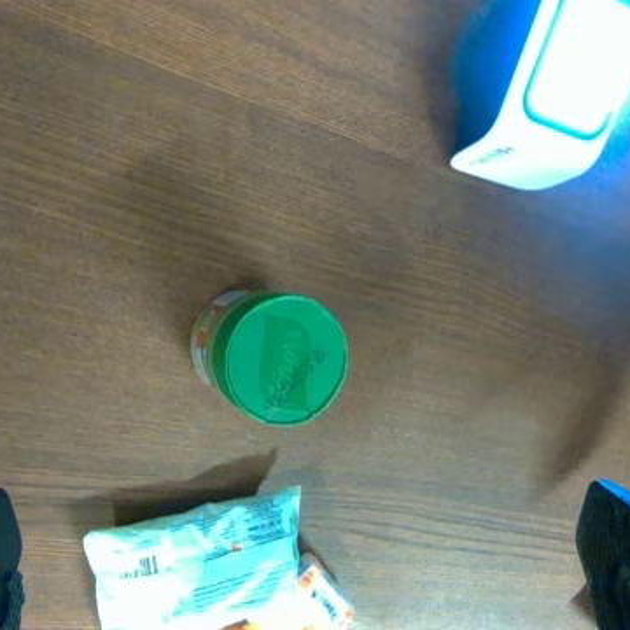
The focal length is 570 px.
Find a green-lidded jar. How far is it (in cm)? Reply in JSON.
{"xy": [268, 333], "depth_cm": 27.6}
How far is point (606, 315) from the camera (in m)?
0.480
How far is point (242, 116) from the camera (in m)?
0.347
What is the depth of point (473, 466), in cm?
43.5
